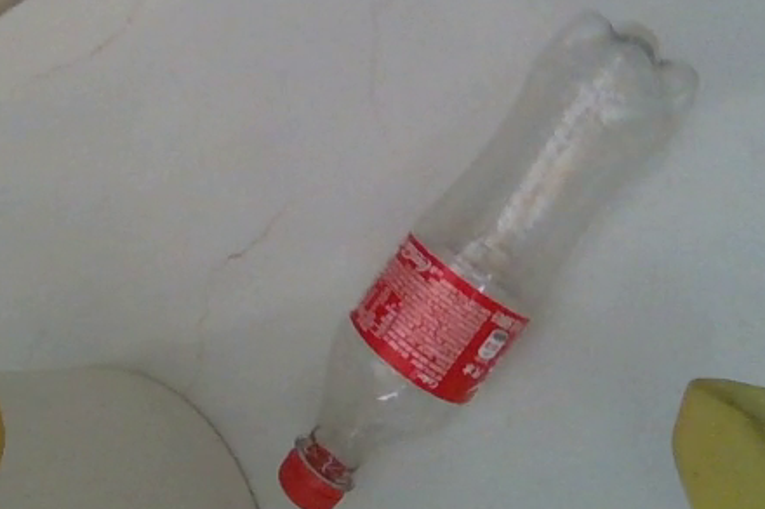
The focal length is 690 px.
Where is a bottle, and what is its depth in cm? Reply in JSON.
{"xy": [489, 275], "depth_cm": 26.6}
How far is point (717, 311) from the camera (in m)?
0.279
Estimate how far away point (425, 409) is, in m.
0.277
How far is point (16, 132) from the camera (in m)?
0.457
